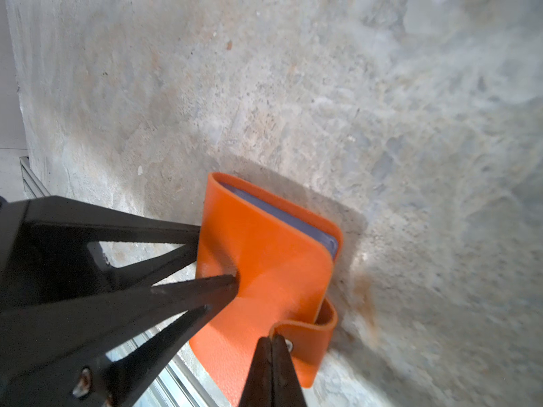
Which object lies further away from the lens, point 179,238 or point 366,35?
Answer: point 179,238
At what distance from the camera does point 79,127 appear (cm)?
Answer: ~24.7 cm
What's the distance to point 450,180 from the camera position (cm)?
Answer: ~7.1 cm
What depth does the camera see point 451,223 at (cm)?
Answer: ~7.1 cm
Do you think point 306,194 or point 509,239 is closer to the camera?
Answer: point 509,239
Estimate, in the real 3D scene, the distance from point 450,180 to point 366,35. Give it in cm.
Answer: ~5.2 cm
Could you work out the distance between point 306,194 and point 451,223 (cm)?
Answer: ~5.1 cm
